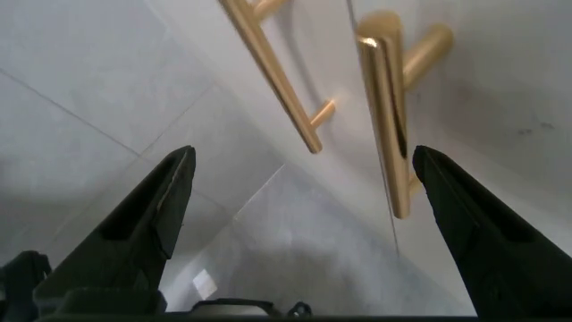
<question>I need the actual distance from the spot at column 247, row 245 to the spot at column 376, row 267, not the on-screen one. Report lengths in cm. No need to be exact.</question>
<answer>~37 cm.</answer>
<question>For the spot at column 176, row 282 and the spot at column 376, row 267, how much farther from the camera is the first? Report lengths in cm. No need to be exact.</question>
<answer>~22 cm.</answer>
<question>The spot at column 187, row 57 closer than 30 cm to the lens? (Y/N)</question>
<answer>N.</answer>
